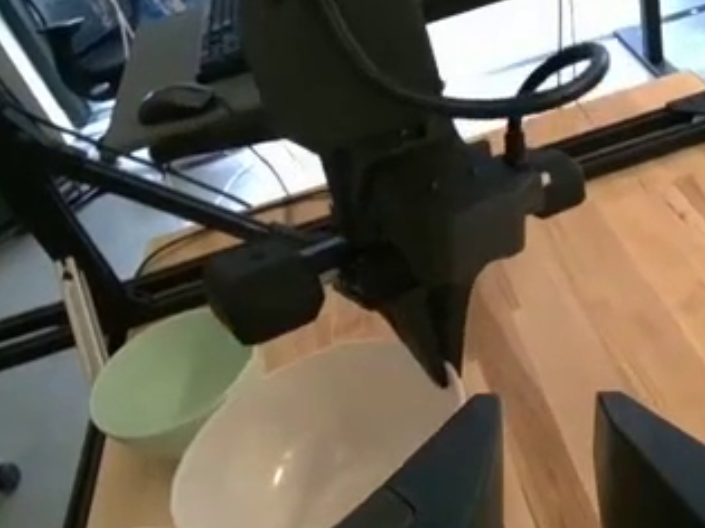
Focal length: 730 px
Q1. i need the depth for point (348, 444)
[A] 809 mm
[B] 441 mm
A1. B

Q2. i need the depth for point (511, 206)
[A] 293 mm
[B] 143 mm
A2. A

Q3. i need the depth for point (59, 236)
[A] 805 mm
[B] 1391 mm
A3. A

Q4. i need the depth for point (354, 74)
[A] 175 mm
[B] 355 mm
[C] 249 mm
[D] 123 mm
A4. C

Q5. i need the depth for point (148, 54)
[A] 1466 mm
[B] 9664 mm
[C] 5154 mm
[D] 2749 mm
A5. A

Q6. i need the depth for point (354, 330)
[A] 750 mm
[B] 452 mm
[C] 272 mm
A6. A

